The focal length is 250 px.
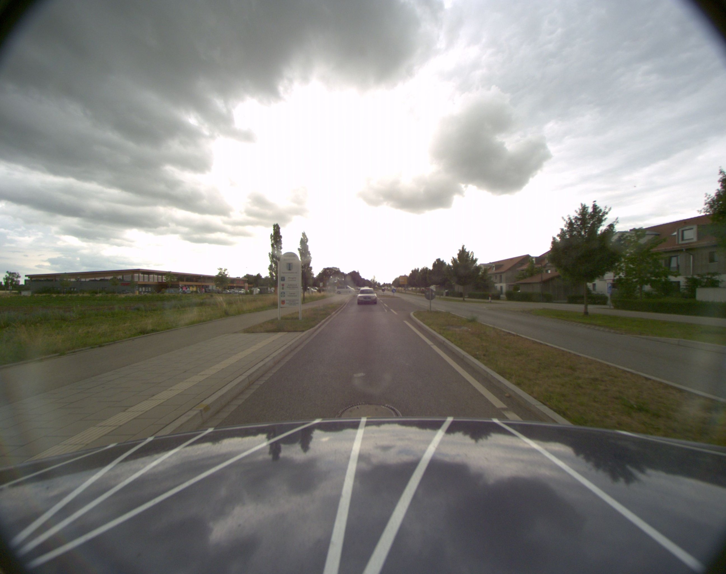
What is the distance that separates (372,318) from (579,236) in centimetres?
1214

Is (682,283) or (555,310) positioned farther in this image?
(682,283)

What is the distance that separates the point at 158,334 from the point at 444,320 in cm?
1084

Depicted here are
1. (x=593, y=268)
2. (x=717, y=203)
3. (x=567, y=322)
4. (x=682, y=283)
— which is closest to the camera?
(x=717, y=203)

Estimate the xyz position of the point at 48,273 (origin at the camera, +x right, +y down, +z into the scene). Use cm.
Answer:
(-9915, -500, 7994)

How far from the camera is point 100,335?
977 centimetres

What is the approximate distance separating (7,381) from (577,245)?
67.6 ft

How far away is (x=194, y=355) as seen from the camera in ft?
19.8

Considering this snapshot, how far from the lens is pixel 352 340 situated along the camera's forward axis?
25.6 feet

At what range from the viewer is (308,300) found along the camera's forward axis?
28.5m

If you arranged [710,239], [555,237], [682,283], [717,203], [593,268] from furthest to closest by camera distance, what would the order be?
1. [682,283]
2. [555,237]
3. [593,268]
4. [710,239]
5. [717,203]

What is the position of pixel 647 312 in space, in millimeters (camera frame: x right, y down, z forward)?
(17779, 1412, 16018)

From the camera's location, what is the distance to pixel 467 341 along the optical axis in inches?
274

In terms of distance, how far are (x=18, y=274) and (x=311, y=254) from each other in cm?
7807

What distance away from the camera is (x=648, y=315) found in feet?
47.5

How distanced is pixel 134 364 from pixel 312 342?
407 centimetres

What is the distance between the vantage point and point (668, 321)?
12.3 meters

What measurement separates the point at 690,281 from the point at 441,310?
2846 centimetres

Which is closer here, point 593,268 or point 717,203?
point 717,203

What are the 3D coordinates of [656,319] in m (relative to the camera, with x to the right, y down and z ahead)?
(14.91, 1.52, 13.01)

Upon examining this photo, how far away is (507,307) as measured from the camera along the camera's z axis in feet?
66.1

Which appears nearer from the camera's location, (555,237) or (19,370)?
(19,370)

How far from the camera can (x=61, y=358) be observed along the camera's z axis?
5916 millimetres
